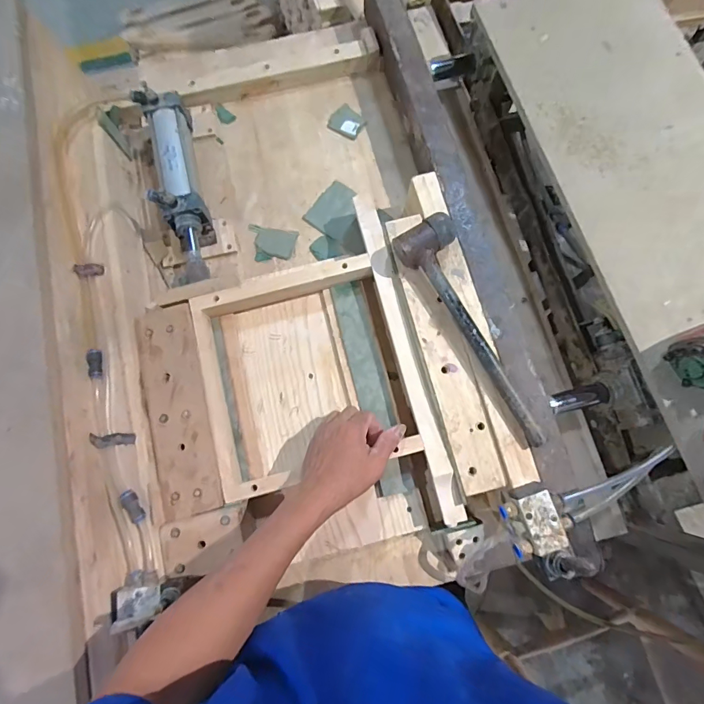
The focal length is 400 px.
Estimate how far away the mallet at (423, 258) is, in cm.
53.0
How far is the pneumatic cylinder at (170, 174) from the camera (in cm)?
63.6
